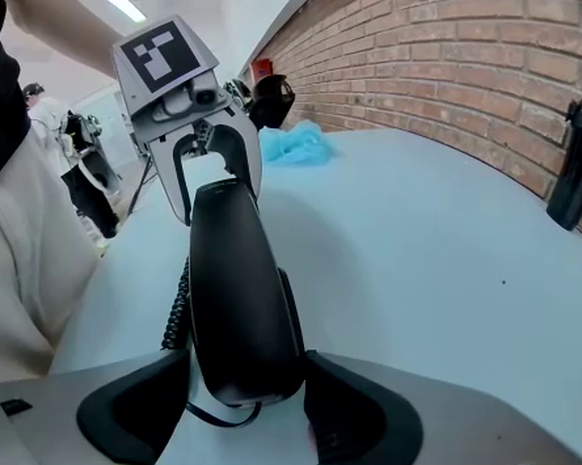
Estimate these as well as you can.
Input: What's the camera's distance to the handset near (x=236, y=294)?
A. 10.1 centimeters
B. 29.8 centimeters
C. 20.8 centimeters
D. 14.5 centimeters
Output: A.
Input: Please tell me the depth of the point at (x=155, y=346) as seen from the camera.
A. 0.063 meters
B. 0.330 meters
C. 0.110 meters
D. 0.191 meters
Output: C.
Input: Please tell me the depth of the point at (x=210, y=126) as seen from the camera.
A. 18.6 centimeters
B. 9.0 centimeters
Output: A.
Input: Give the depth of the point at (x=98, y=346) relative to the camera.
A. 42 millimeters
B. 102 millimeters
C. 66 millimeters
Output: B.
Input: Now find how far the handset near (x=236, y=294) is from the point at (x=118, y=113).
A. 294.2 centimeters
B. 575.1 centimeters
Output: B.
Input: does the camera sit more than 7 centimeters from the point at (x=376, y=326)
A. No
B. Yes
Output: B.
